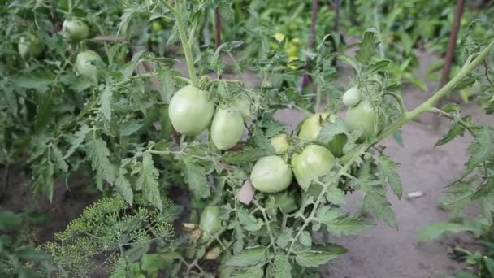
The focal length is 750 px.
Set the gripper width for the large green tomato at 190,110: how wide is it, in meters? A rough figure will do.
0.06 m
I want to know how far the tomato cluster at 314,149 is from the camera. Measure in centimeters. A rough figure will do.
92 cm
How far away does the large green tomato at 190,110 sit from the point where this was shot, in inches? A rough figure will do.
35 in
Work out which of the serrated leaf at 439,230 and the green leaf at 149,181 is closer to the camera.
The green leaf
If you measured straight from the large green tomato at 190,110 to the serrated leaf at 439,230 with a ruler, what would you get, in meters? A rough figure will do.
0.52 m
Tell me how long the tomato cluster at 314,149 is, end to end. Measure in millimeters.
177 mm
